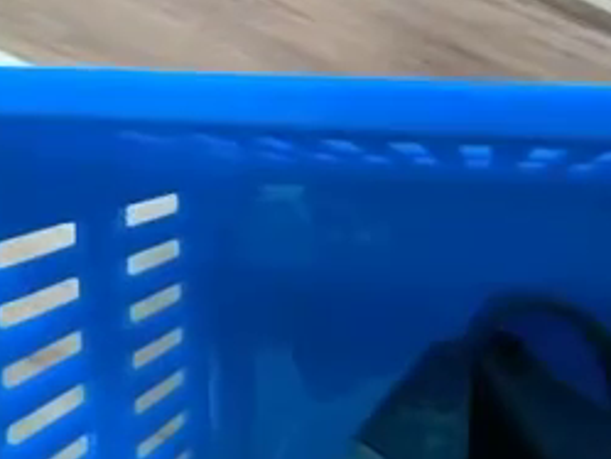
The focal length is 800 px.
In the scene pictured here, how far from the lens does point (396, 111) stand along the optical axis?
0.06m

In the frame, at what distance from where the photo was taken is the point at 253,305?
13.1 cm

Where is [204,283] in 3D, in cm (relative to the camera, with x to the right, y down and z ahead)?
(-1.6, 0.9, 13.1)

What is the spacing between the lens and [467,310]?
12.4cm

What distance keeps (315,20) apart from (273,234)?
0.03 meters

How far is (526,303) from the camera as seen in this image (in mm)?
120

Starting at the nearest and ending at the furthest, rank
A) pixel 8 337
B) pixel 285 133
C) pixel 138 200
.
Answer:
pixel 285 133 → pixel 8 337 → pixel 138 200

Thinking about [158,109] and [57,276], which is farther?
[57,276]

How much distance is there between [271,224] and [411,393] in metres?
0.05

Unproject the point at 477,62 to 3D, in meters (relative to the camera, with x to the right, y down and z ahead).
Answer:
(0.026, -0.025, 0.118)

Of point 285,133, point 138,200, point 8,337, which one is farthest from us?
point 138,200

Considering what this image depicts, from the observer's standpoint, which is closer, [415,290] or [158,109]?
[158,109]

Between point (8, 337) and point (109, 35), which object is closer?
point (8, 337)

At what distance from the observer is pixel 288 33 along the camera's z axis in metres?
0.12

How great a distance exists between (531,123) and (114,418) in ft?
0.25

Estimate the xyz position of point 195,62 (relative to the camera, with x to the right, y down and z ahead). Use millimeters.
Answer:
(-17, -26, 128)

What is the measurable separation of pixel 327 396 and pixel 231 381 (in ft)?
0.05

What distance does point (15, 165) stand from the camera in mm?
91

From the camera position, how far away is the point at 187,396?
5.15 inches

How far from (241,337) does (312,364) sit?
0.01m

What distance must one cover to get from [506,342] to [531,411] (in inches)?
0.92

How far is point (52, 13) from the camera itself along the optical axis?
131 mm

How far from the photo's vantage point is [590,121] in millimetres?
59
